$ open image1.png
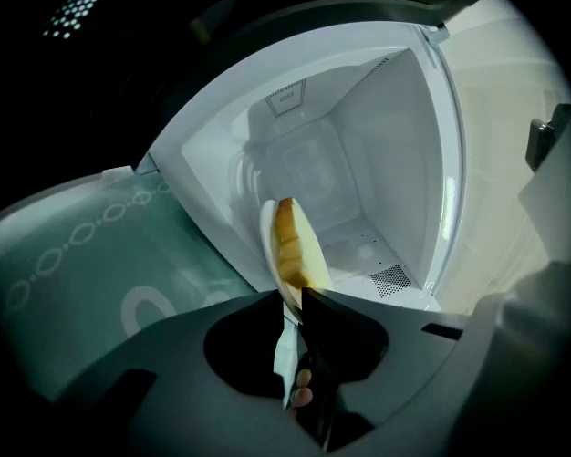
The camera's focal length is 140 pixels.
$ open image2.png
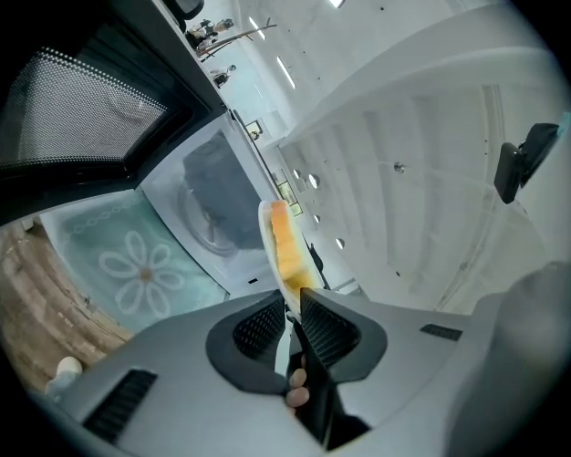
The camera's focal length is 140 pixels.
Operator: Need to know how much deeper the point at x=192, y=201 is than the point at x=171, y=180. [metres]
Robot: ~0.059 m
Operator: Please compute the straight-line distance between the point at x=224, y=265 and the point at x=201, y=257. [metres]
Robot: ~0.068 m
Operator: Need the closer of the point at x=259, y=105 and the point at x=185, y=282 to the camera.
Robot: the point at x=185, y=282
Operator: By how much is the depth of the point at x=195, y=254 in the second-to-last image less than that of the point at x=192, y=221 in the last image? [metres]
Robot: 0.173 m
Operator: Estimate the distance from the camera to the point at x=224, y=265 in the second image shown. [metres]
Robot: ~0.332 m
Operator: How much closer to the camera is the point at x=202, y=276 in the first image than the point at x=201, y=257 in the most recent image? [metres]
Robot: 0.171 m
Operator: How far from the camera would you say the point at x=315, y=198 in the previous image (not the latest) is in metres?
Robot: ~0.350 m
